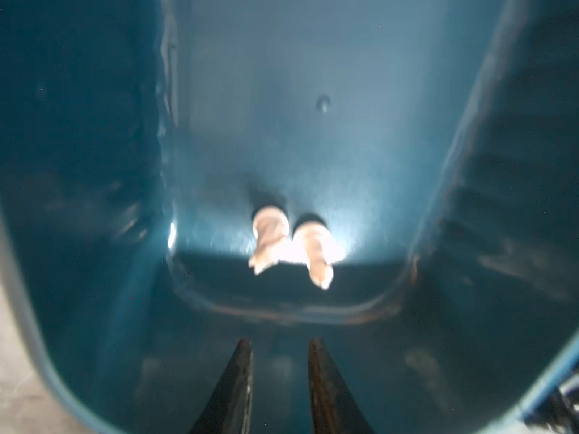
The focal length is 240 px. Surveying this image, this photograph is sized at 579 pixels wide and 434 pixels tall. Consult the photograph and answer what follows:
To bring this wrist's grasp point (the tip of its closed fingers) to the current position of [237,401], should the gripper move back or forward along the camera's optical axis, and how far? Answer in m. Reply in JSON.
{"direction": "back", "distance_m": 0.029}

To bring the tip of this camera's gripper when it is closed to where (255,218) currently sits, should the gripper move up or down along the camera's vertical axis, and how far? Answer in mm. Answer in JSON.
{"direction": "up", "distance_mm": 49}

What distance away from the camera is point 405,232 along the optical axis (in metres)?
0.132

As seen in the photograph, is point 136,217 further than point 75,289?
Yes

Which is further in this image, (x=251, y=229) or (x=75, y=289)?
(x=251, y=229)

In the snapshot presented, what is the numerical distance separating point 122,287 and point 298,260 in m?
0.081

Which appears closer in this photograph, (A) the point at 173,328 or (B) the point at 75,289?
(B) the point at 75,289

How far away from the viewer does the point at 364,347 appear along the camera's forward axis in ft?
0.450

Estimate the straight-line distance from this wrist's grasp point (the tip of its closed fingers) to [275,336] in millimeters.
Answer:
44

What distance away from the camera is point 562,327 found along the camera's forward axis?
3.21 inches

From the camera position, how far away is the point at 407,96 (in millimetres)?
106

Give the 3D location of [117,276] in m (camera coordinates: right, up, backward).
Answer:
(-0.066, -0.021, -0.091)

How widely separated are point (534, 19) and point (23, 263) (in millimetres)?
178

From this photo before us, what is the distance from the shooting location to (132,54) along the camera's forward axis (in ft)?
0.267

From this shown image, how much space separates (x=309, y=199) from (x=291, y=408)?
0.089 m

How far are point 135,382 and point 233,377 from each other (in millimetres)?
50

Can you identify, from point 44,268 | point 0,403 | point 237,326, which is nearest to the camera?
point 44,268

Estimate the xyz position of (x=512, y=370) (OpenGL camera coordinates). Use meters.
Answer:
(0.082, -0.053, -0.093)

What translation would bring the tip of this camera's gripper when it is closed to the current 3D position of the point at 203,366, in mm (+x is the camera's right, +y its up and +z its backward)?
(-36, -16, -19)

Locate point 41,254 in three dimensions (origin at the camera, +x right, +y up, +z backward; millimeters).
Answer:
(-64, -9, -61)

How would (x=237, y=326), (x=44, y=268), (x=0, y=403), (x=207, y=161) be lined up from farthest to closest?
(x=0, y=403) > (x=237, y=326) > (x=207, y=161) > (x=44, y=268)

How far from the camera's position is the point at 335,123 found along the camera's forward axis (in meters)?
0.109

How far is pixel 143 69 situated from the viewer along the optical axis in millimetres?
88

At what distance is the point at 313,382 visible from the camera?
0.274 feet

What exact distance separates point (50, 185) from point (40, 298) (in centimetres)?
2.8

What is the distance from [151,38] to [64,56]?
0.038 metres

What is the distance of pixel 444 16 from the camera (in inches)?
3.78
